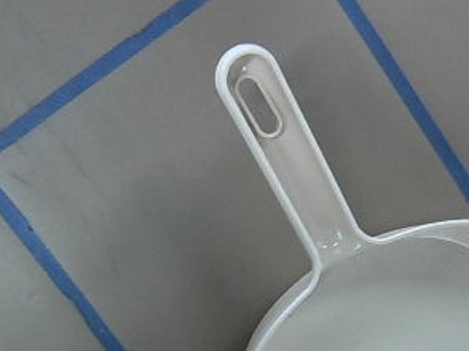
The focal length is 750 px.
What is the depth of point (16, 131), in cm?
44.2
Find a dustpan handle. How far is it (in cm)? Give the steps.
Pixel: (254, 91)
Edge pixels: (233, 48), (339, 258)
Span in pixels = √((339 − 233)² + (258 − 48)²) = 235 px
Physical span ≈ 14.4 cm
Depth = focal length × physical span ÷ span in pixels = 750 × 14.4 ÷ 235 = 46.0 cm
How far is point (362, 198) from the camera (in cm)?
47.1
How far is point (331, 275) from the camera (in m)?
0.47
